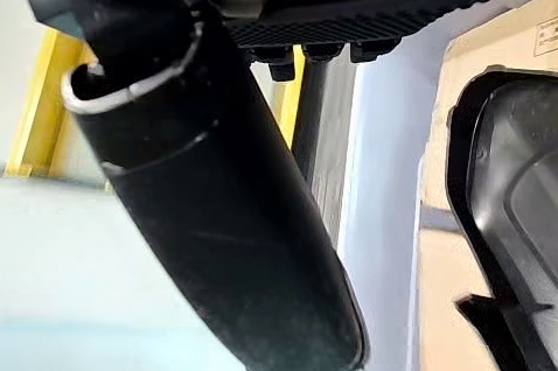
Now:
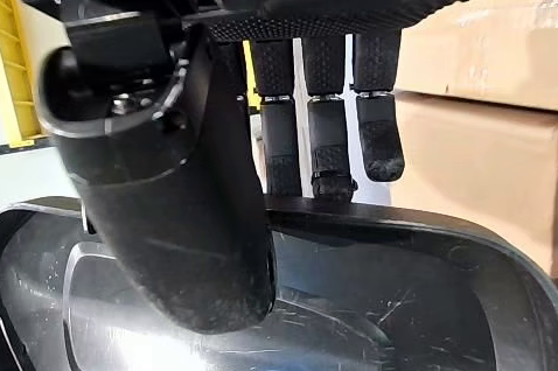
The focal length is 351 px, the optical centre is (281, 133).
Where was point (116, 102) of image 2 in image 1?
moved
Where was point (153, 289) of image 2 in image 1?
on the gripper
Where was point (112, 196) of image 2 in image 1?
on the gripper
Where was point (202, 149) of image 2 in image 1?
on the gripper
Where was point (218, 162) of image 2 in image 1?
on the gripper
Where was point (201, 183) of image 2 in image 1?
on the gripper
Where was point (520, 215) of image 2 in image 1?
out of view
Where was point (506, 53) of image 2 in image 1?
out of view
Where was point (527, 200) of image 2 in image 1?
out of view
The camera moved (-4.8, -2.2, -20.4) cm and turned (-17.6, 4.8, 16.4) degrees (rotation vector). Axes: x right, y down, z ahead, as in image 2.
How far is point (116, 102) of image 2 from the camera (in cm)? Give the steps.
Same point in image 1: it moved, so can't triangulate
Depth ≈ 5.9 cm
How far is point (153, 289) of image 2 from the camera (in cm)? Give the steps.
Same point in image 1: it moves with the camera, so can't triangulate
Depth ≈ 7.7 cm
